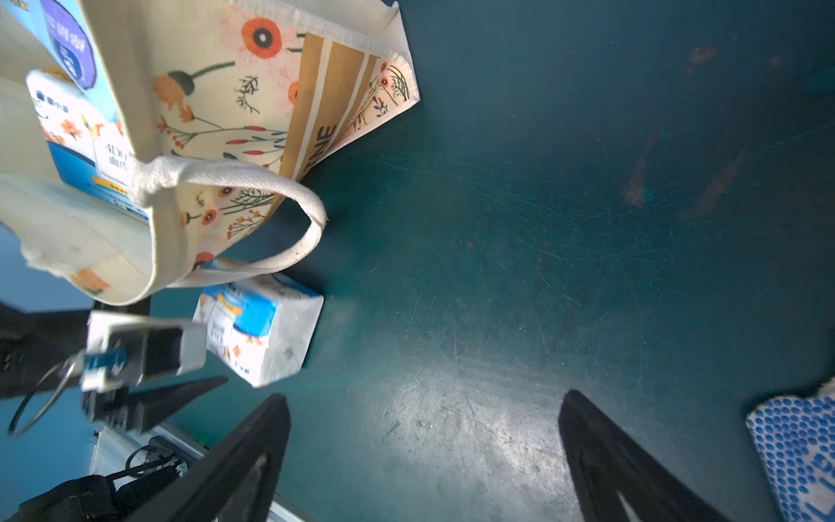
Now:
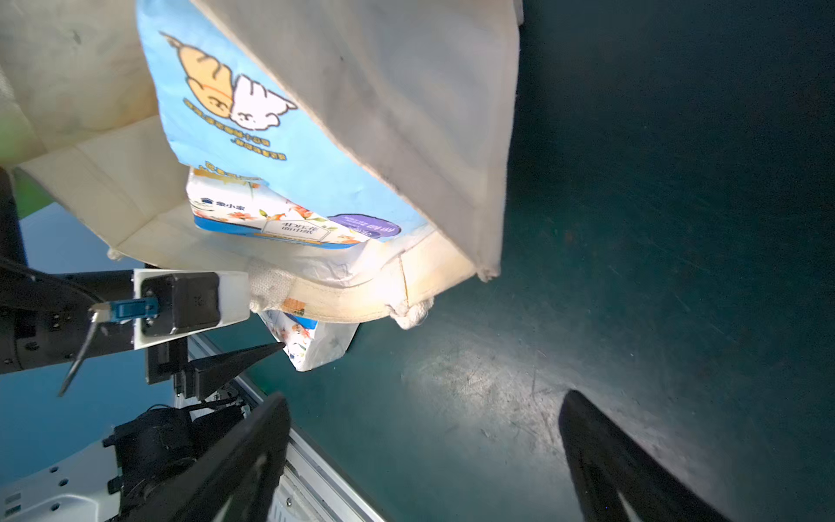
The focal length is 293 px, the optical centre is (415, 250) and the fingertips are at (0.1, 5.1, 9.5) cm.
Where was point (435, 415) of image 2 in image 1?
[378, 419]
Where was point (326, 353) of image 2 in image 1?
[281, 364]
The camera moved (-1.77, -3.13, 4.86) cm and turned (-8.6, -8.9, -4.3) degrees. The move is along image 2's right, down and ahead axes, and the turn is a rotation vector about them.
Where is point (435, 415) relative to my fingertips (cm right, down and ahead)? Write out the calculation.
Match in image 1: (378, 419)
Lens distortion: small
With the camera's turn undone = (378, 419) rotated by (8.6, 8.9, 4.3) degrees = (415, 362)
Disparity in y = 362 - 415 = -53 px
Pixels from centre = 362 - 250 = 112 px
Depth = (focal length * move down - pixels from centre * move ahead) / disparity = (293 * (-3.13) - 112 * 4.86) / (-53) = (-917.09 - 544.32) / (-53) = -1461.41 / (-53) = 27.6 cm
Right of the camera ~ 1.9 cm
Down from the camera ~ 14.6 cm
From the fingertips = (right, down, depth) - fingertips = (1.9, 14.6, 27.6) - (0.1, 5.1, 9.5) = (1.8, 9.5, 18.1) cm
If I closed now, would that point be between the fingertips? no
